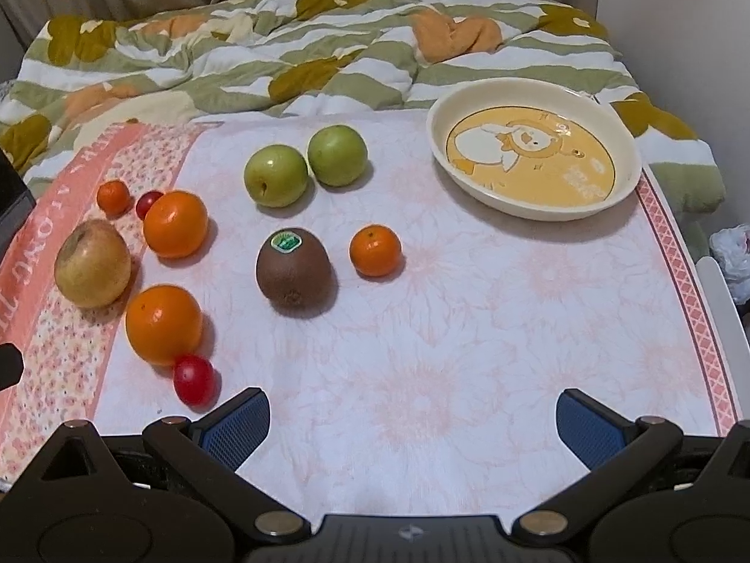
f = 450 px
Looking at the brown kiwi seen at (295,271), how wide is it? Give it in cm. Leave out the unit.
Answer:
5.3
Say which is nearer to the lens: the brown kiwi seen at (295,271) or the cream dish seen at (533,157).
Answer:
brown kiwi
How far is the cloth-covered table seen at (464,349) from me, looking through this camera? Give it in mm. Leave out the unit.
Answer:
303
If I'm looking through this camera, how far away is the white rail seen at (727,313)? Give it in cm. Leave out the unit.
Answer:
27.4
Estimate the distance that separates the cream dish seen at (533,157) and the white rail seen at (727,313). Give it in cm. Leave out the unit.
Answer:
22.6
